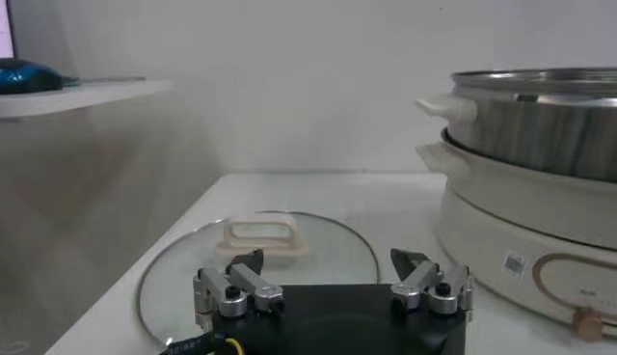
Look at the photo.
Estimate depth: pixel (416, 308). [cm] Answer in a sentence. The camera sees pixel (416, 308) at a depth of 15.6 cm.
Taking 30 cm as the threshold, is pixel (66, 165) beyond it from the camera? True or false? True.
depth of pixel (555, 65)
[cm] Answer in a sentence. The depth of pixel (555, 65) is 60.4 cm.
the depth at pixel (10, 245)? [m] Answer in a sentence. The distance between the lens and pixel (10, 245) is 0.829 m.
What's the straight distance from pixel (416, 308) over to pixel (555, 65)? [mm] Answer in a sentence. The real-world distance between pixel (416, 308) and pixel (555, 65) is approximately 676 mm.
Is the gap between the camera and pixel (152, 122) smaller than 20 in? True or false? False.
